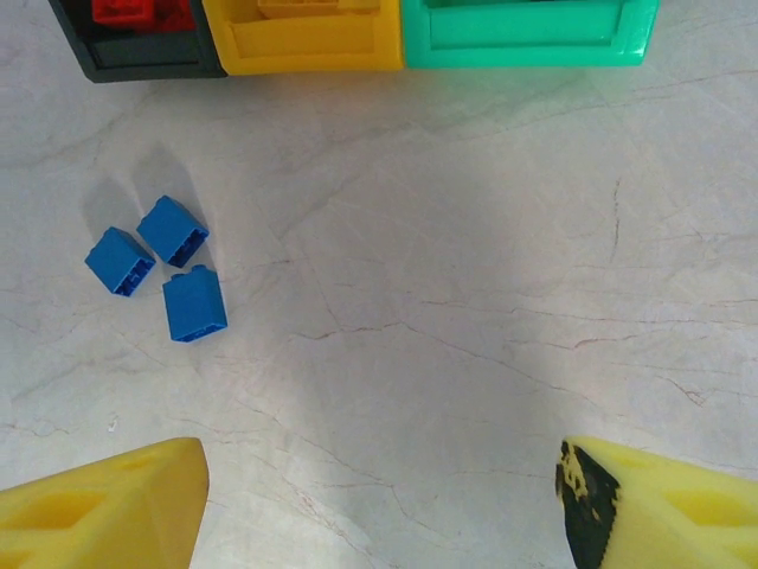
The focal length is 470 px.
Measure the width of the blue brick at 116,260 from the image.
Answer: Maybe 4.1 cm.
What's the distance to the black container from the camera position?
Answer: Roughly 32.3 cm from the viewpoint.
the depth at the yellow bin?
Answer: 27.7 cm.
